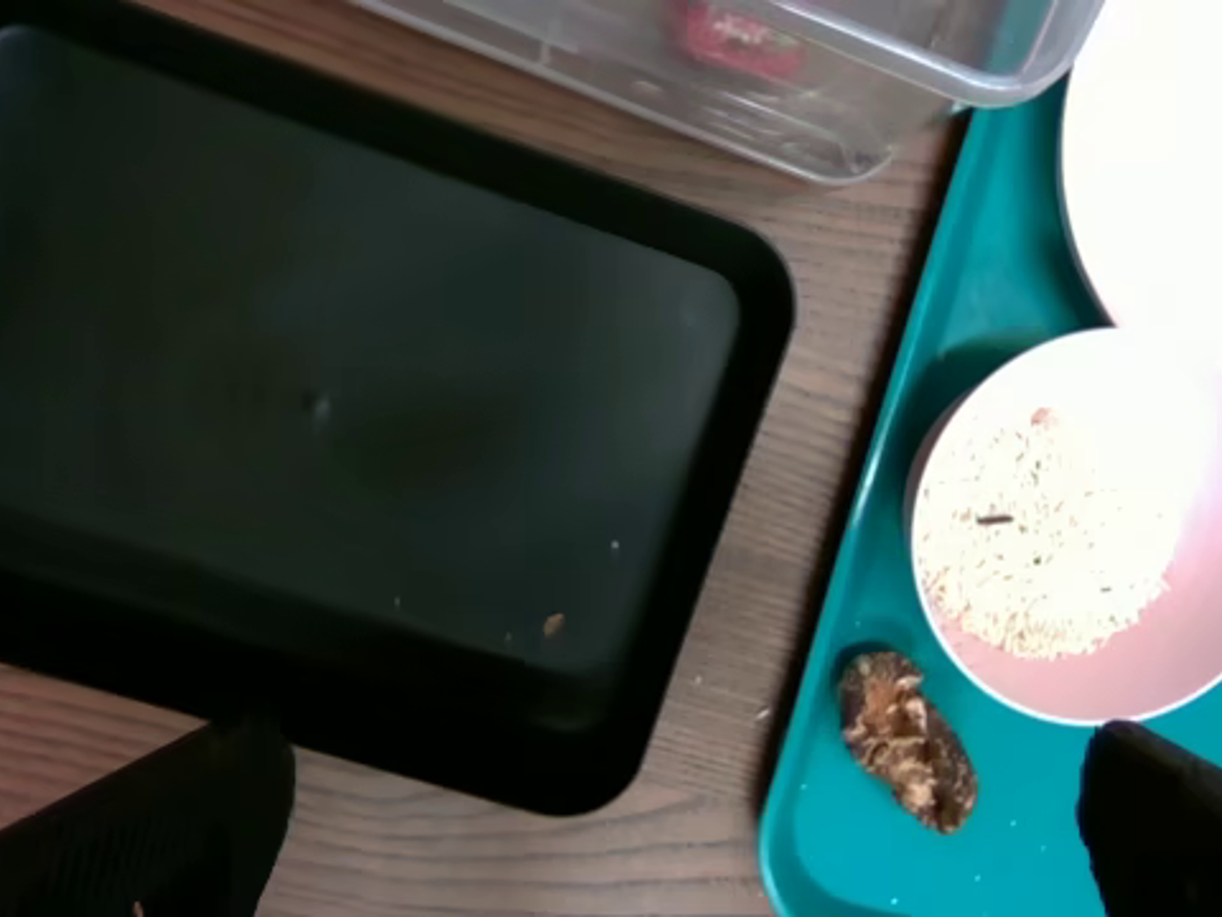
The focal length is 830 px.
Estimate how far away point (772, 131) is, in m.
0.265
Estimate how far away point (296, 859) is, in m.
0.288
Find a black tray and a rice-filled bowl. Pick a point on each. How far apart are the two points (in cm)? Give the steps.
Black tray: at (322, 396), depth ≈ 26.8 cm
Rice-filled bowl: at (1108, 500), depth ≈ 27.4 cm
Difference across the image ≈ 26.1 cm
Depth difference = 27.4 - 26.8 = 0.6 cm
Straight-line distance = √(difference across the image² + depth difference²) = √(26.1² + 0.6²) = 26.1 cm
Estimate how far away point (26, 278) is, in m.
0.257
